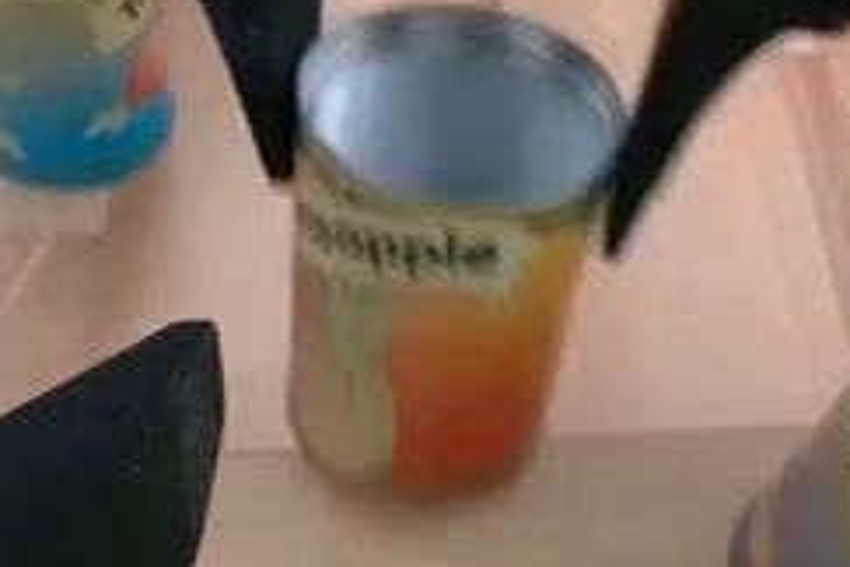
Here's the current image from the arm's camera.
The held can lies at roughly 22.0 cm from the camera.
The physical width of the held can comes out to 6.1 cm.
